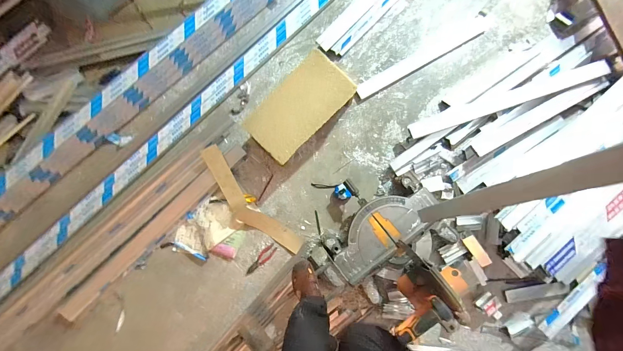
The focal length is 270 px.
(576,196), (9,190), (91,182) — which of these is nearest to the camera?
(576,196)

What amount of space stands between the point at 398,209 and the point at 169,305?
109.8cm

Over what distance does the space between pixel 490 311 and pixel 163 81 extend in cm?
177.8

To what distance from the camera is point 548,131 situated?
3.942 feet

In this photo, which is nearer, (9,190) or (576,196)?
(576,196)

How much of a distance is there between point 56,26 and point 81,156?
0.699m

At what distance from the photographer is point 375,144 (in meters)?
1.279

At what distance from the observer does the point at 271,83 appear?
52.59 inches

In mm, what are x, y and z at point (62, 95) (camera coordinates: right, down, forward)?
(-1170, -375, 1271)

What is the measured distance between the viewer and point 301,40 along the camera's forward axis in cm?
133.3

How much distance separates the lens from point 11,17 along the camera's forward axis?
1358 millimetres

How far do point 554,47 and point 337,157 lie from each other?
1130 mm

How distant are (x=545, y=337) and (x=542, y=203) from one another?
0.583 m

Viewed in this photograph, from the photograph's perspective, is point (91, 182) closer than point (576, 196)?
No

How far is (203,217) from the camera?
123.9 cm

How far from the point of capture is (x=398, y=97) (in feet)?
4.234

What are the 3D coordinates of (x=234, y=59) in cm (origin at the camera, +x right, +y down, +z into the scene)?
(-37.4, -56.5, 132.2)

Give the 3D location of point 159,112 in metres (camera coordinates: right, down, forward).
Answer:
(-0.754, -0.311, 1.344)

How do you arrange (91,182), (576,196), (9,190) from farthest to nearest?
(91,182) → (9,190) → (576,196)

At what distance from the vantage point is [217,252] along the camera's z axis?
47.96 inches

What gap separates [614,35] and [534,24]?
0.302 meters

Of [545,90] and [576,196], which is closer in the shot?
[576,196]

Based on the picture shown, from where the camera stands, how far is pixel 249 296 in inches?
47.70
